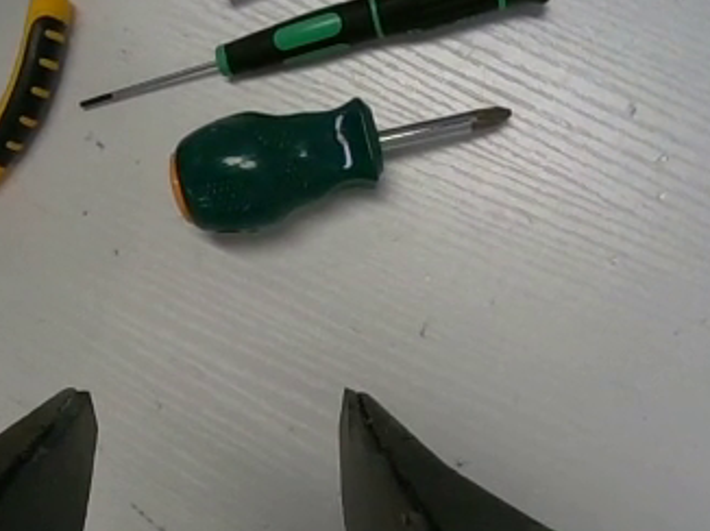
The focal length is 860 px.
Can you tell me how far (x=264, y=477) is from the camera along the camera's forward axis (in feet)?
0.879

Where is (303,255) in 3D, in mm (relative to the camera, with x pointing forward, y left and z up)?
(267, 16, 3)

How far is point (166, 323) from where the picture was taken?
27.2 centimetres

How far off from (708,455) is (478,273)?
0.083 metres

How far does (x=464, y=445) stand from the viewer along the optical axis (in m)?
0.261

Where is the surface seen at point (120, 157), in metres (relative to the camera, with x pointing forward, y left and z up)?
(0.275, 0.077, 0.035)

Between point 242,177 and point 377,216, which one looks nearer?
point 242,177

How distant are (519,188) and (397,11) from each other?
0.062 meters

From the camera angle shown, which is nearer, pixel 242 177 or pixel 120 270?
pixel 242 177

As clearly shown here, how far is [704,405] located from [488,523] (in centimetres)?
18.3

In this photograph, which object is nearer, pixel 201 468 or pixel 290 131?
pixel 290 131

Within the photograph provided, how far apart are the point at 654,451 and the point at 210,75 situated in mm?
175

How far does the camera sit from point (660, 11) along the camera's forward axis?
0.255 m

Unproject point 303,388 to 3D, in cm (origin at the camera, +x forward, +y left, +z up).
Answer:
(26.7, 1.6, -3.9)

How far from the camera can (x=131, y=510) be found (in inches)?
10.77

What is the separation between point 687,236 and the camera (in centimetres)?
25.4

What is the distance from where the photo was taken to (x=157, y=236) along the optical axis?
0.273 metres

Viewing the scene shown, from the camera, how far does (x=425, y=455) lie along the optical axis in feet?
0.377

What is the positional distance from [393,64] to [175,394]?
0.407ft

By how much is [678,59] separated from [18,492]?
0.221 meters

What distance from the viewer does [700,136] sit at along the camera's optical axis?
9.98 inches
